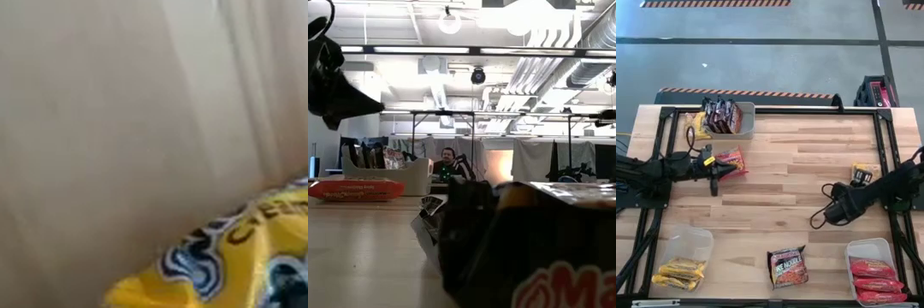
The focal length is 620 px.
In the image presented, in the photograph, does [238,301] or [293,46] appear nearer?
[238,301]

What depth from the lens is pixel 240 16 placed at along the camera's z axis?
11.4 cm

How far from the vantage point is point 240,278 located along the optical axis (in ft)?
0.29

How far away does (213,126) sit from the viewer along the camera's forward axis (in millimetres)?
116

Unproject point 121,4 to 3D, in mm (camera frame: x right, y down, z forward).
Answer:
(-5, -23, 101)

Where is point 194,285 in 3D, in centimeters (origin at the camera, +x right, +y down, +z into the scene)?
(0.6, 1.9, 8.8)

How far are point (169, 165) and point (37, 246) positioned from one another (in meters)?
0.03

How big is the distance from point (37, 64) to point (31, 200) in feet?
0.07

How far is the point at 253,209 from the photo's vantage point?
0.10 meters

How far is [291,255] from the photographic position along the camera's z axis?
0.09 metres

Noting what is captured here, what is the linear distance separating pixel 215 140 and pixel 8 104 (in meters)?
0.04

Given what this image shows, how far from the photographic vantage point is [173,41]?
10.7cm

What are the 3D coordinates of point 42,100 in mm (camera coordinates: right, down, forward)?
(-17, -8, 97)

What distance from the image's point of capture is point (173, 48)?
0.354 ft

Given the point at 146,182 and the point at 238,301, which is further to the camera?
the point at 146,182

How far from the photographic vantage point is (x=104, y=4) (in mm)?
99

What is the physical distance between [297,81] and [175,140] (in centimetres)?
3.1

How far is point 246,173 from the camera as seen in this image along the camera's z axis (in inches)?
4.82

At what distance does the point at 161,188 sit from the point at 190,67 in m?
0.02
